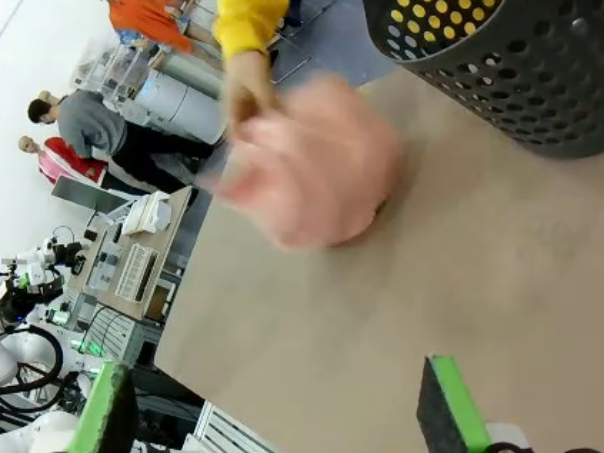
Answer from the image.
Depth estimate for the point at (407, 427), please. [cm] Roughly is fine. about 50 cm
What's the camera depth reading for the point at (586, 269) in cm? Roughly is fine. about 40 cm
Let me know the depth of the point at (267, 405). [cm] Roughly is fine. about 72 cm
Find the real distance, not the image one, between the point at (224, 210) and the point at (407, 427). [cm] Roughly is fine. about 79 cm
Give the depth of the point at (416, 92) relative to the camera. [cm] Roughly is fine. about 74 cm
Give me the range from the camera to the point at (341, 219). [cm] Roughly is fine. about 66 cm
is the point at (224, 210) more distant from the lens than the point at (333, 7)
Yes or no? no
